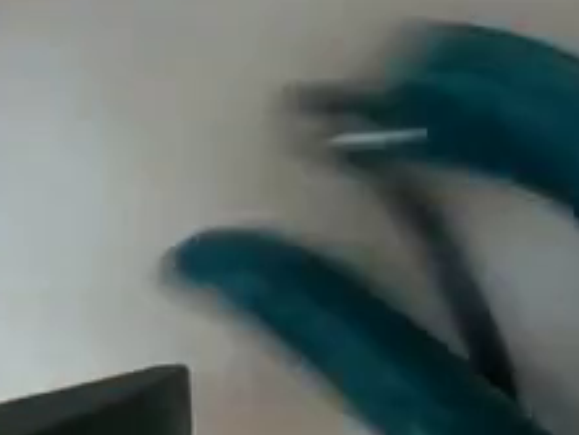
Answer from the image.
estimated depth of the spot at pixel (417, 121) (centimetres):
10
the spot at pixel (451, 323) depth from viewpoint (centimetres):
11
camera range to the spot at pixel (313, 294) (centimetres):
11
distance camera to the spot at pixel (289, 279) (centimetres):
11
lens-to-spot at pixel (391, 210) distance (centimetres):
10
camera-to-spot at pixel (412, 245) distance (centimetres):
10
